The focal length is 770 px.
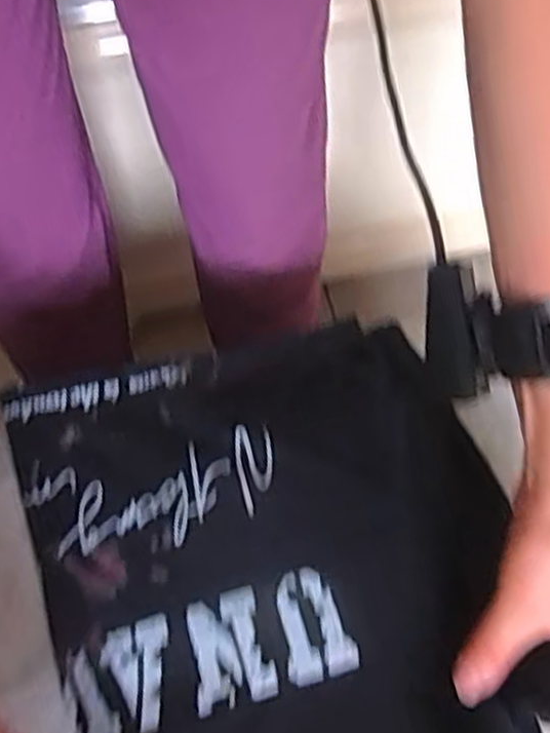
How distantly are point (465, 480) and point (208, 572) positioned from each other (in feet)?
0.517

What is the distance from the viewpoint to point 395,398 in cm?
47.8

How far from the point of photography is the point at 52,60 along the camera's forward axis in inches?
22.95

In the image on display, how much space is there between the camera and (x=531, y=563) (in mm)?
329

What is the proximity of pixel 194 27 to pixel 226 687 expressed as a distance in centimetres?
39.3

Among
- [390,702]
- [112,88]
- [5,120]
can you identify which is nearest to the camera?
[390,702]

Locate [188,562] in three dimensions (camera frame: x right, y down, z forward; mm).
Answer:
(-48, 110, 429)

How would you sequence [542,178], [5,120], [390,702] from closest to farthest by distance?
[542,178] < [390,702] < [5,120]

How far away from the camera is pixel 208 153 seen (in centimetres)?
57.6

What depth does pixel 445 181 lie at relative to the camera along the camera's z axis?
86.8cm

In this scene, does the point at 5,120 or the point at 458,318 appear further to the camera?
the point at 5,120

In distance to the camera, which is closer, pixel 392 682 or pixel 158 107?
pixel 392 682

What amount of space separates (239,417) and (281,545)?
0.091 metres

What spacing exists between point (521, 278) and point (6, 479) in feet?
1.125

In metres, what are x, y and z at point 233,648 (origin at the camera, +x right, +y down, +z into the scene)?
(-0.023, 0.150, 0.397)

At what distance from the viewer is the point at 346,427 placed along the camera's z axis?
1.535ft

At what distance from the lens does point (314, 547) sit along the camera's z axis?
0.426 m

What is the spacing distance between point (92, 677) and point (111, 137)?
22.61 inches

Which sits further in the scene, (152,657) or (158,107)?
(158,107)

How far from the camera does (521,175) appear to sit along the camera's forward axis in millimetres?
324

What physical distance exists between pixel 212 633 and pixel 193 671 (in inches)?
0.88

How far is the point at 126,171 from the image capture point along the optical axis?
0.855m

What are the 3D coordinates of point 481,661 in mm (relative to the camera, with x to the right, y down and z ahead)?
(98, 139, 340)
